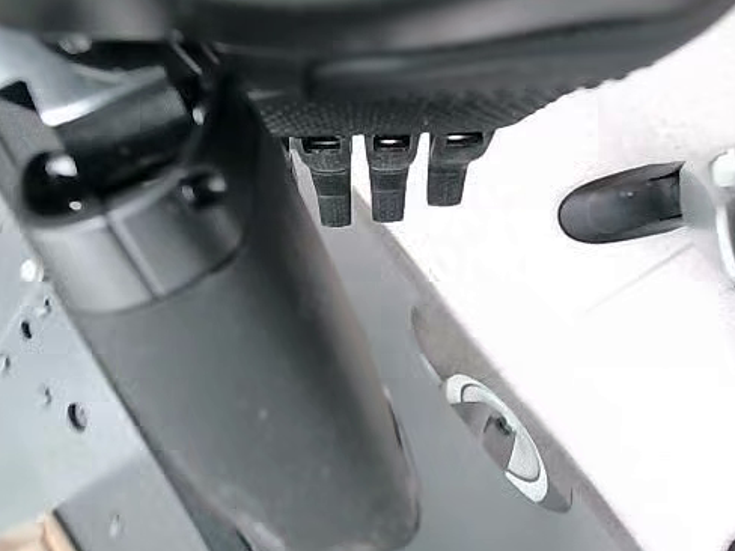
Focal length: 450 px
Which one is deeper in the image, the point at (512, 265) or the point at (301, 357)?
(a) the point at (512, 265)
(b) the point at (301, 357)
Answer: (a)
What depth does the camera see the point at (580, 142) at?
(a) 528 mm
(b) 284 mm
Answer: (a)
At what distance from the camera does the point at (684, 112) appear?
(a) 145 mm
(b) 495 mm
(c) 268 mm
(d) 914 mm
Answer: (b)
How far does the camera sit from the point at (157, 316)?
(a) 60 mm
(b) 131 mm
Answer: (a)
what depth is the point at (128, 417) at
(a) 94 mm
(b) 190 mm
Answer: (b)
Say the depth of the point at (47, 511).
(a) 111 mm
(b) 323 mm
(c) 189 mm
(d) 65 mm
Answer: (c)
